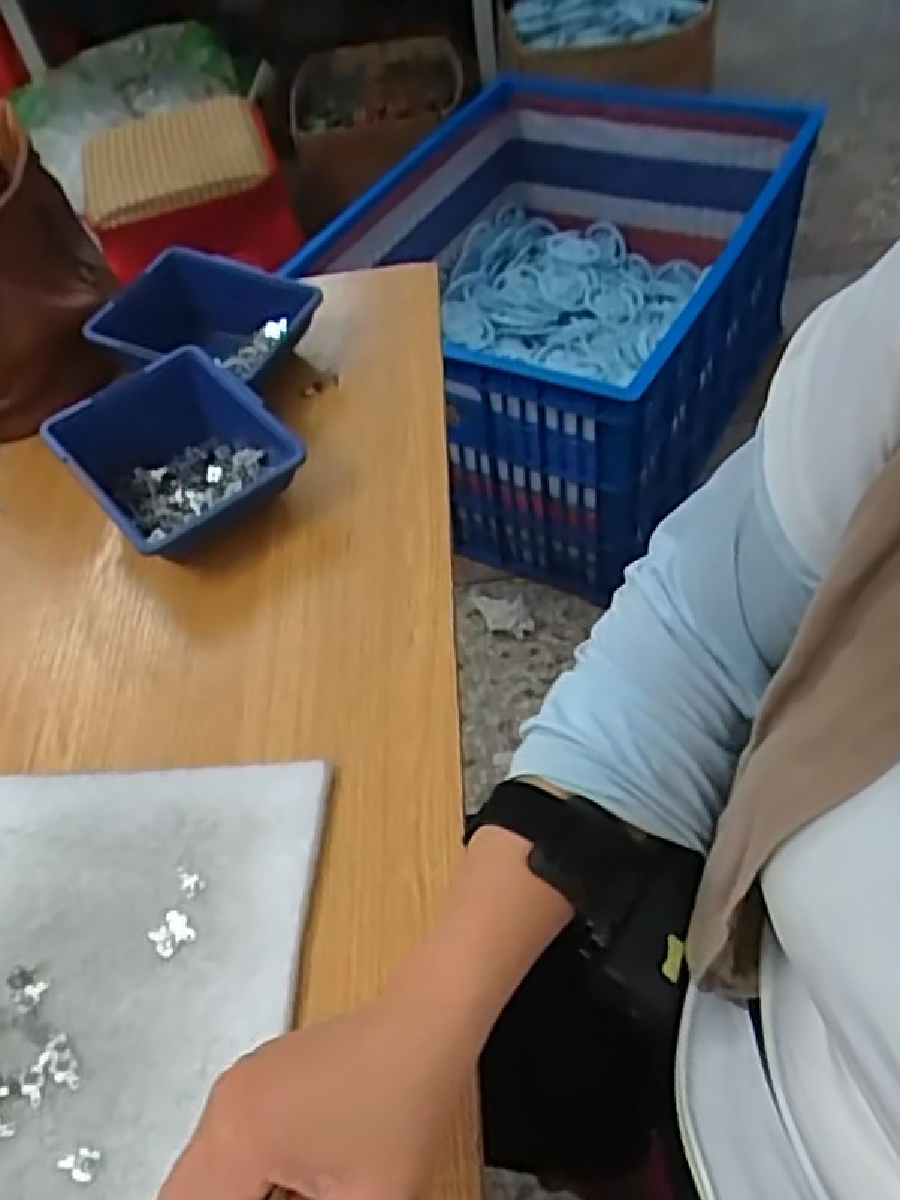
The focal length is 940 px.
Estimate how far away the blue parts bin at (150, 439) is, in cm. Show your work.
Endpoints: (119, 380), (237, 521)
Real size ≈ 12.1 cm
Apparent size = √((237 − 119)² + (521 − 380)²) = 184 px
Depth = focal length × real size ÷ apparent size = 940 × 12.1 ÷ 184 = 61.8 cm
